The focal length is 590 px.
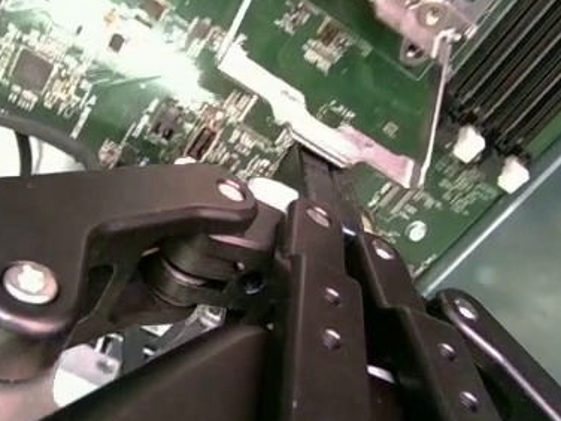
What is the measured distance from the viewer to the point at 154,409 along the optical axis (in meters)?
0.066

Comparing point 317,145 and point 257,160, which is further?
point 257,160

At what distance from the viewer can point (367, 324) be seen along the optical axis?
0.109 meters

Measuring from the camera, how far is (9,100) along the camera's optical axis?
19.7 centimetres

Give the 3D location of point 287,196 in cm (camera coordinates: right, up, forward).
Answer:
(0.2, 0.3, 14.0)

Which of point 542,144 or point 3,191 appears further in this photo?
point 542,144

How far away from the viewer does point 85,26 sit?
0.609 ft

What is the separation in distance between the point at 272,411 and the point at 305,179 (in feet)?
0.272

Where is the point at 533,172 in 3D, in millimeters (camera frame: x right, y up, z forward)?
(90, 14, 214)

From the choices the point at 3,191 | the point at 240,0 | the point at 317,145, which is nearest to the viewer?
the point at 3,191

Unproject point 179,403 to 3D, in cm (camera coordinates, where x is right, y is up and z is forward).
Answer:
(-1.2, -2.3, 6.9)

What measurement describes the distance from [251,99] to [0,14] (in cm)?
8.3

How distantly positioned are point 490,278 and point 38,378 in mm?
171

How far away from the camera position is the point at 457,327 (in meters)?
0.114

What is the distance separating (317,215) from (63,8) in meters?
0.112

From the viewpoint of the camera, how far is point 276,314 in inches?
3.55

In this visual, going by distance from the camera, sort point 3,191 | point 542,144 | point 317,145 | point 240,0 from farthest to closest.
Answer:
1. point 542,144
2. point 240,0
3. point 317,145
4. point 3,191

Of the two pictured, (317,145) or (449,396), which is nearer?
(449,396)

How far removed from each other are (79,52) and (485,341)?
5.90 inches

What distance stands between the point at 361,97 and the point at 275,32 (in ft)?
0.120

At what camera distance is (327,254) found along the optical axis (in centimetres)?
11.2

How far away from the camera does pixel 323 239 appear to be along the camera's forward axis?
0.118 m

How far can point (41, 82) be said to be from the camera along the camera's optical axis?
0.194m
